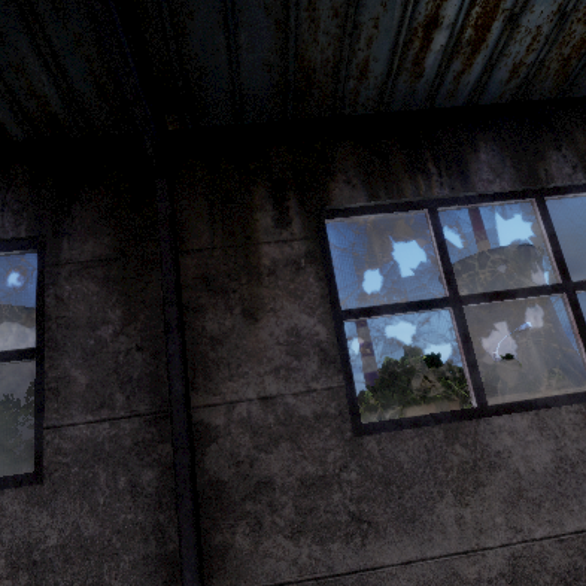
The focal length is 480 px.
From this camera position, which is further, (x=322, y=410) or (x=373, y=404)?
(x=373, y=404)

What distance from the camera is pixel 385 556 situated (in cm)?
349

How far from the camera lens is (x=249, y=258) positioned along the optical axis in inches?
169

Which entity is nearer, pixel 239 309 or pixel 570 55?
pixel 239 309

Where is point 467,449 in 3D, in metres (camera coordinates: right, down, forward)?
(1.42, 1.28, 3.80)

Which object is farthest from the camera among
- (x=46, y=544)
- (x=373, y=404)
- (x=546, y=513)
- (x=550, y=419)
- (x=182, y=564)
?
(x=373, y=404)

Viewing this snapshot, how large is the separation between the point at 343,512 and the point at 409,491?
54 centimetres

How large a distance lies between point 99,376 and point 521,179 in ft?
14.1

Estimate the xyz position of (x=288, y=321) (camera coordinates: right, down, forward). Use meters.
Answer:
(-0.04, 0.26, 4.10)

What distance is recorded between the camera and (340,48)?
13.8ft

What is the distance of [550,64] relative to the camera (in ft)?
15.4

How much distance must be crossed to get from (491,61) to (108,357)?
14.3 feet

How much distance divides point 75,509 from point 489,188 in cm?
456

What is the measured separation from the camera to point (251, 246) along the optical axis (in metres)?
4.33

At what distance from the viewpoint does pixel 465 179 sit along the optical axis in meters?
4.69

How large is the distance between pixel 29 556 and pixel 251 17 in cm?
438

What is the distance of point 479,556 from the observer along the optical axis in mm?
3521

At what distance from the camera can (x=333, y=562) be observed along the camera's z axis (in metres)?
3.46

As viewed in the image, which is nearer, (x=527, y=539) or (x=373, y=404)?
(x=527, y=539)

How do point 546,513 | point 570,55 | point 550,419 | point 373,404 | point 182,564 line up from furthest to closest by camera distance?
point 373,404 → point 570,55 → point 550,419 → point 546,513 → point 182,564

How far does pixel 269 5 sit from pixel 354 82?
1.10 metres

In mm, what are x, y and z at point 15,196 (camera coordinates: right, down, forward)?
(-2503, -859, 4387)

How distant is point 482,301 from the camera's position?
4318 millimetres
